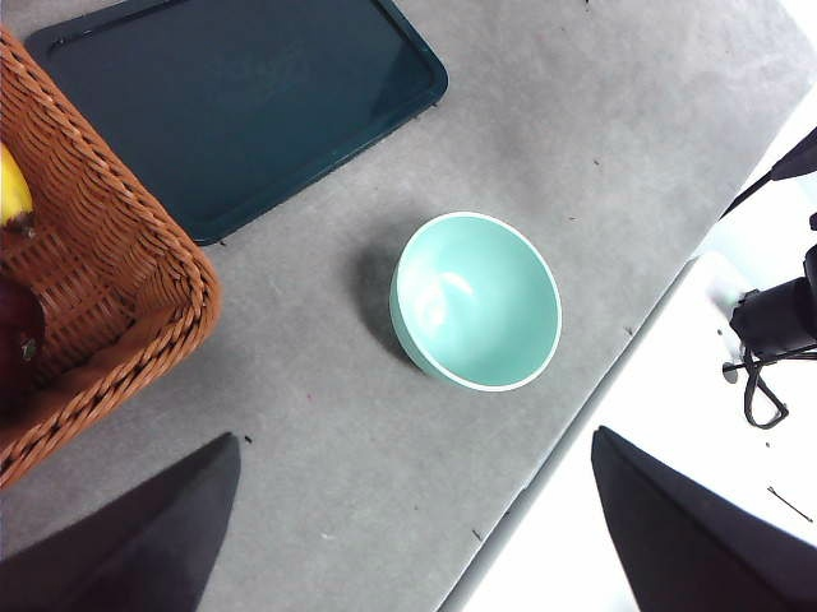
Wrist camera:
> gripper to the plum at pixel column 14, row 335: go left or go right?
Left
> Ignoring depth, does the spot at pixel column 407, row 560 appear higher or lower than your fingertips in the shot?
Lower
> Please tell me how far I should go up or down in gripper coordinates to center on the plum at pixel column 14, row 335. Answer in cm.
3.5 cm down
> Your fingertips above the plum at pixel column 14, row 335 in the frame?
No
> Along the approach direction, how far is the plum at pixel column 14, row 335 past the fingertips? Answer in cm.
~13.9 cm
